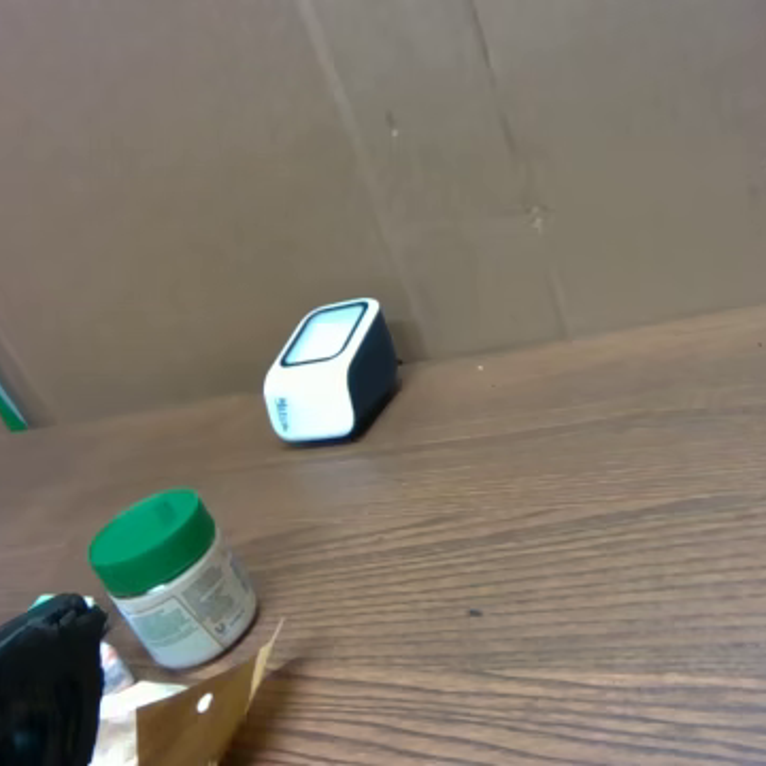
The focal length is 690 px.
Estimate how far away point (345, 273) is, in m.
0.697
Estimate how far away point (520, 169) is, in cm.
59.0
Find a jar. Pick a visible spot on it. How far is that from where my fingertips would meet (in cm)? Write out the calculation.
Where the fingertips would meet: at (462, 633), depth ≈ 9.5 cm
Jar: at (164, 564), depth ≈ 36.7 cm
Forward = object depth - fingertip depth = 36.7 - 9.5 = 27.2 cm
Right of the fingertips ≈ -16.0 cm
Down from the fingertips ≈ 6.4 cm
Total distance = √(forward² + right² + down²) = √(27.2² + (-16.0)² + 6.4²) = 32.2 cm
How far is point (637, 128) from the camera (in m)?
0.545
